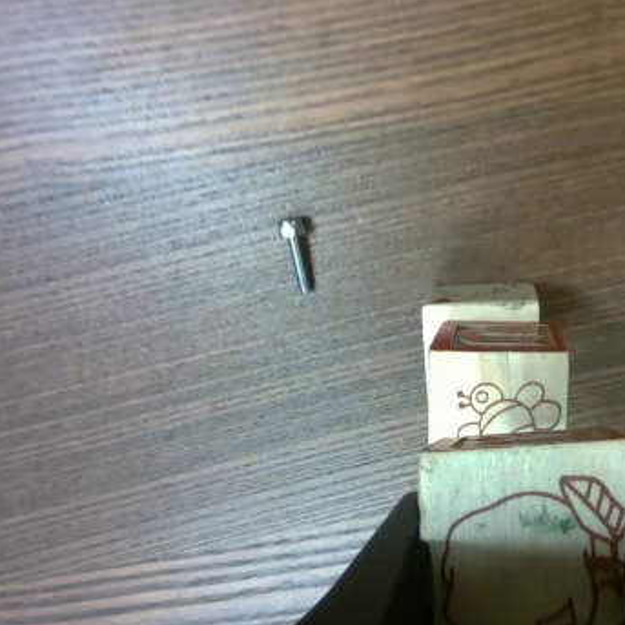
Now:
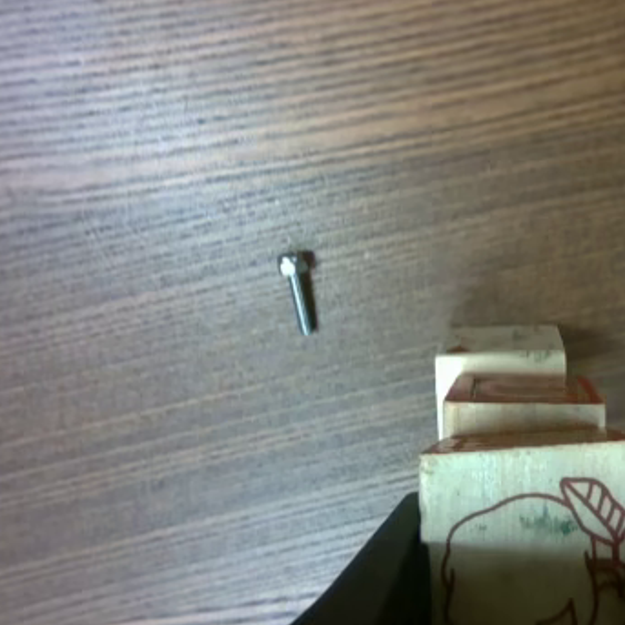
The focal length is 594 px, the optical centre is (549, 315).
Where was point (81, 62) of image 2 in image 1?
[96, 44]
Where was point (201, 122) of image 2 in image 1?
[207, 99]
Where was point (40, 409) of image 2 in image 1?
[59, 364]
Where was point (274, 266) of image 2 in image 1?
[274, 231]
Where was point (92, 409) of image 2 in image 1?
[106, 364]
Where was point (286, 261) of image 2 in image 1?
[286, 225]
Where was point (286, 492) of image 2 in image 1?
[287, 441]
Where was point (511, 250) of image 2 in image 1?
[490, 215]
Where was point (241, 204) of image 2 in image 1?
[244, 174]
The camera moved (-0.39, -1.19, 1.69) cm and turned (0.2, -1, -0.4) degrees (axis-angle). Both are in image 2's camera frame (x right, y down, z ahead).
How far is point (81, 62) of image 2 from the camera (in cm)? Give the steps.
Same point in image 1: (96, 44)
Lens distortion: too large to triangulate
Depth by eye ≈ 14.8 cm
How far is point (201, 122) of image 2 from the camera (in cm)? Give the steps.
Same point in image 1: (207, 99)
Lens distortion: small
Without the rotation = (207, 99) rotated by (-0.2, 1, 0.4) degrees = (223, 101)
Parallax in x = 223 − 201 = 22 px
Pixels from centre = 223 − 549 = -326 px
Depth = (focal length × move right − pixels from centre × move ahead) ÷ parallax = (594 × (-0.39) − (-326) × 1.69) ÷ 22 = (-231.66 − (-550.94)) ÷ 22 = 319.28 ÷ 22 = 14.5 cm
